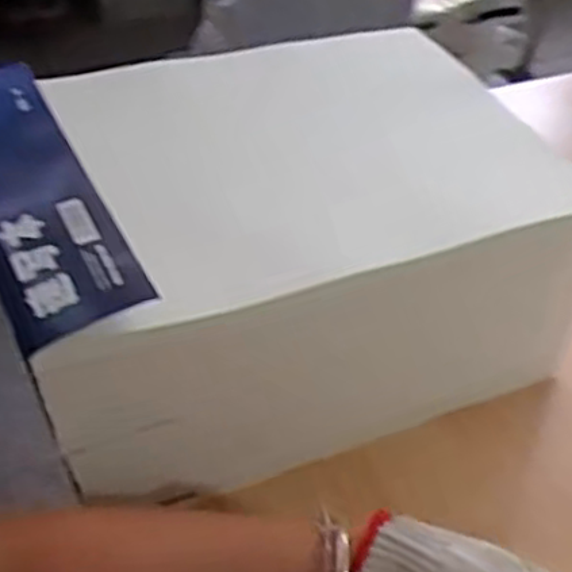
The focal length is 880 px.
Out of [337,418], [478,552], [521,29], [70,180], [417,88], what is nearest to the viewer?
[478,552]

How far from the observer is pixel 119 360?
447 mm

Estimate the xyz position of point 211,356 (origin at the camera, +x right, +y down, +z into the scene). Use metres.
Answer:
(-0.040, 0.038, 0.476)

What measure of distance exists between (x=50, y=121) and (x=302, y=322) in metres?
0.209

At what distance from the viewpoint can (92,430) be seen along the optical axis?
18.61 inches

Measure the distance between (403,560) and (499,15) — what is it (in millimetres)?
1735

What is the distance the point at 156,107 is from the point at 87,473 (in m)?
0.272

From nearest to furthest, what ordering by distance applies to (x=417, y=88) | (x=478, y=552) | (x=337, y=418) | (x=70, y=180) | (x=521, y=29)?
(x=478, y=552), (x=70, y=180), (x=337, y=418), (x=417, y=88), (x=521, y=29)

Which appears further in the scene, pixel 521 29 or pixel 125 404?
pixel 521 29

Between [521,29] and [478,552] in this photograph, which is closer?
[478,552]

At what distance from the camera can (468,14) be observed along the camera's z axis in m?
1.908

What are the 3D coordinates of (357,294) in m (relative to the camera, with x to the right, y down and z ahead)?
(0.040, 0.005, 0.489)

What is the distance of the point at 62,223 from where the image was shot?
19.16 inches

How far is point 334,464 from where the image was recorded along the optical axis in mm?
625

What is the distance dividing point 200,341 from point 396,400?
0.171m

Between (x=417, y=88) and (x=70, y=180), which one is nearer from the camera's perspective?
(x=70, y=180)

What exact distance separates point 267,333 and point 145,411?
78 millimetres

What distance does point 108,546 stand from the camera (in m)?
0.428

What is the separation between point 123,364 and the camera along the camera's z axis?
1.475ft

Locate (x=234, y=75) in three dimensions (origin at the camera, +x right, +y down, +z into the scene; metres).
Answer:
(-0.036, -0.152, 0.647)

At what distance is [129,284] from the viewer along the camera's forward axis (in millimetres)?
444

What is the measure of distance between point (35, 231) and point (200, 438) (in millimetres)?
149

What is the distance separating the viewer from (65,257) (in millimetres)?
465
